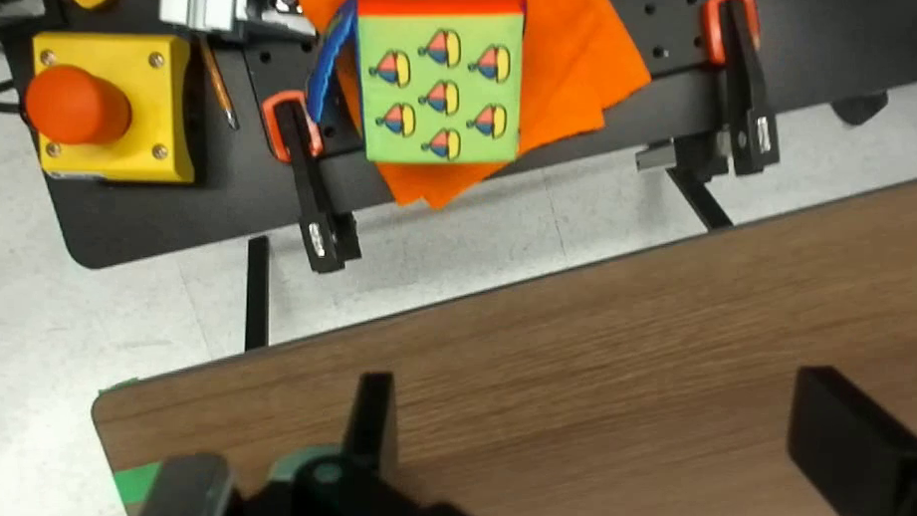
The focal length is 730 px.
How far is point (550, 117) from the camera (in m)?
0.45
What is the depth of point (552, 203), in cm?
119.4
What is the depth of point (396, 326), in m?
0.51
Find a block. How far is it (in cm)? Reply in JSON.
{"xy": [437, 5], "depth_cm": 33.9}
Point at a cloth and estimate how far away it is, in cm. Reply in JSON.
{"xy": [582, 62], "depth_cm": 44.7}
